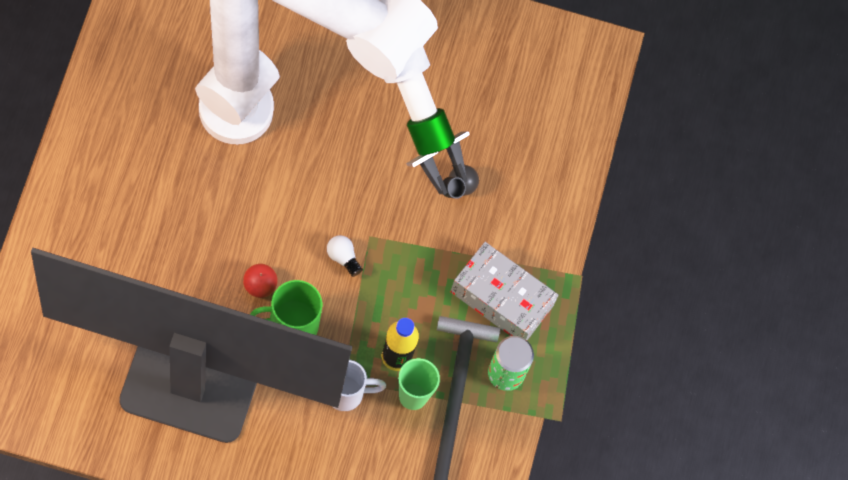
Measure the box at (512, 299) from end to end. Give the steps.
Real size ≈ 16.5 cm
Edges: (466, 265), (541, 320)
Apparent size = √((541 - 466)² + (320 - 265)²) = 93 px
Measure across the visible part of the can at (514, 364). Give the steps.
Real size ≈ 6.2 cm
Edges: (494, 356), (527, 370)
Apparent size = √((527 - 494)² + (370 - 356)²) = 36 px
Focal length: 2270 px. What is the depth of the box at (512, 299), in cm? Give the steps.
Depth = focal length · real size / apparent size = 2270 · 16.5 / 93 = 402.7 cm
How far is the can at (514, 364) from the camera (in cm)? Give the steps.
Depth = focal length · real size / apparent size = 2270 · 6.2 / 36 = 390.9 cm
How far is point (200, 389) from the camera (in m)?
3.892
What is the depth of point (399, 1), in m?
3.690
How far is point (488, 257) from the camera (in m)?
4.052
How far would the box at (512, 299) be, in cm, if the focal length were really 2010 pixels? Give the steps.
Depth = focal length · real size / apparent size = 2010 · 16.5 / 93 = 356.6 cm
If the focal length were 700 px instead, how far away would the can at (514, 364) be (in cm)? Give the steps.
Depth = focal length · real size / apparent size = 700 · 6.2 / 36 = 120.6 cm
